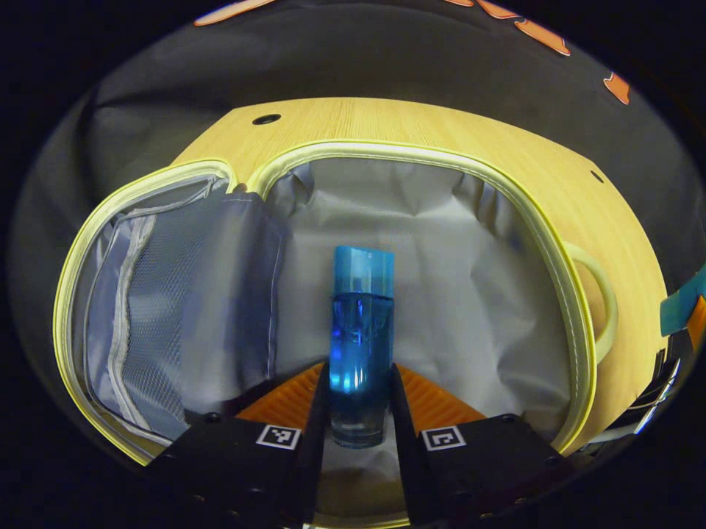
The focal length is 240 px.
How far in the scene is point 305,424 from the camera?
74mm

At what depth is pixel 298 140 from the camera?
336 millimetres

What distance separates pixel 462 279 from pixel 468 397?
0.118 m

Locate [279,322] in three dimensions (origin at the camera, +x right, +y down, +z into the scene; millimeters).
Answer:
(-57, 50, 169)

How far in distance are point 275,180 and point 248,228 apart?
6.8 centimetres

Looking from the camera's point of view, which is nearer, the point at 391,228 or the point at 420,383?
the point at 420,383

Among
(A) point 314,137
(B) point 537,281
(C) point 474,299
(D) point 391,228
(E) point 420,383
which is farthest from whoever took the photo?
(A) point 314,137

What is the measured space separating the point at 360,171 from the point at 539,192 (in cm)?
33.1

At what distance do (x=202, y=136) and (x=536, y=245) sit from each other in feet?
2.046

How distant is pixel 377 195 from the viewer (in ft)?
0.757

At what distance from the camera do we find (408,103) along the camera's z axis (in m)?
0.433

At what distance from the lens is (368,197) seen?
0.764ft

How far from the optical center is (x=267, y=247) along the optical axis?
0.168 meters

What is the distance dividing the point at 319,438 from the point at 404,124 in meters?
0.505

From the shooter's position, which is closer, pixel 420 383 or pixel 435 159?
pixel 420 383

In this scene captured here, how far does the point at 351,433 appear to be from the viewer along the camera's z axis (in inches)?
4.09

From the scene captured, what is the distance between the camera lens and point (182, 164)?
186mm

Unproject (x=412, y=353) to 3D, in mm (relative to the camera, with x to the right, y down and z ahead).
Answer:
(45, 77, 164)

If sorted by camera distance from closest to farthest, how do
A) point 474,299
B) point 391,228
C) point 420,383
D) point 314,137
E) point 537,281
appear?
point 420,383 → point 537,281 → point 474,299 → point 391,228 → point 314,137

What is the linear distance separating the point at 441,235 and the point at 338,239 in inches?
4.09

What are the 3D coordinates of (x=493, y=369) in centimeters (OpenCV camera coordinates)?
(11.6, 9.9, 15.1)

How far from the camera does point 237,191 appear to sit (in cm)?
16.0

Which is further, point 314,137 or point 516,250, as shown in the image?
point 314,137
